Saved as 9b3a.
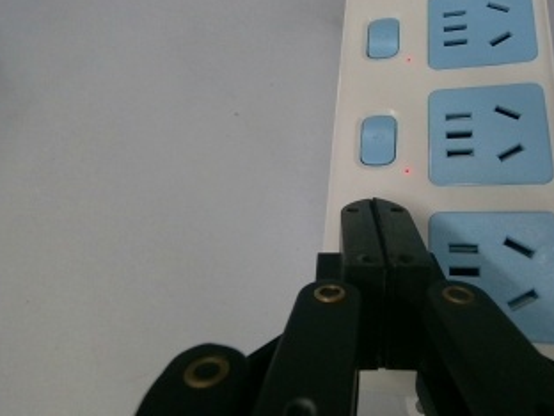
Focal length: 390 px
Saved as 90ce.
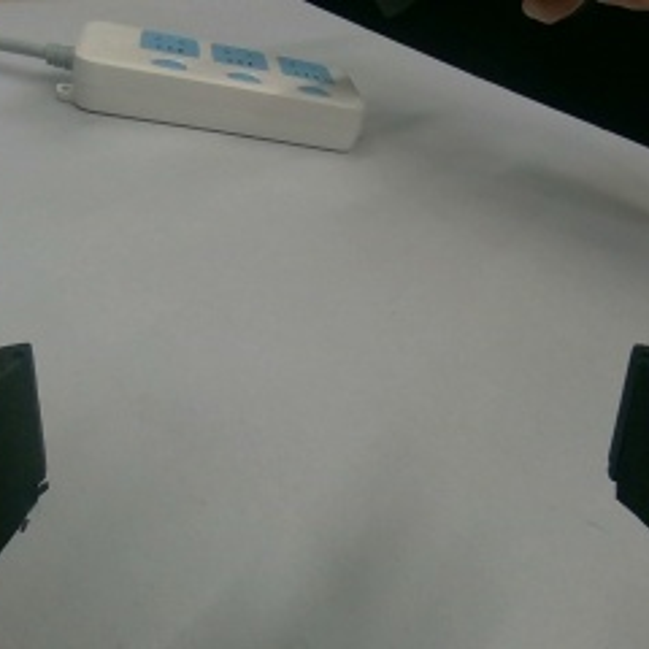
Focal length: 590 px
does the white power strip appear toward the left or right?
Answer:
Left.
